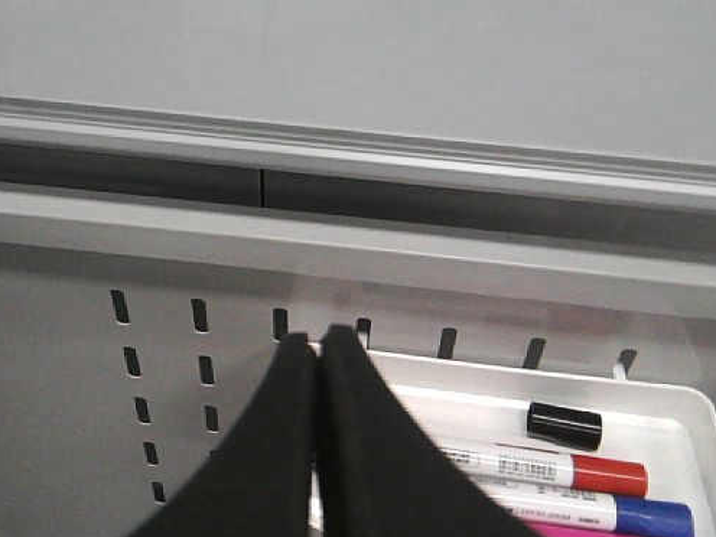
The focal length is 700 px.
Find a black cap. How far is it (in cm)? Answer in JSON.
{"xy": [563, 425], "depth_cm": 33.9}
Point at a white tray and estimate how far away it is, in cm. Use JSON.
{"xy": [677, 416], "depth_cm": 34.3}
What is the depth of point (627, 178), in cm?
26.8
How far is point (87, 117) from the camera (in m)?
0.284
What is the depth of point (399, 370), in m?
0.358
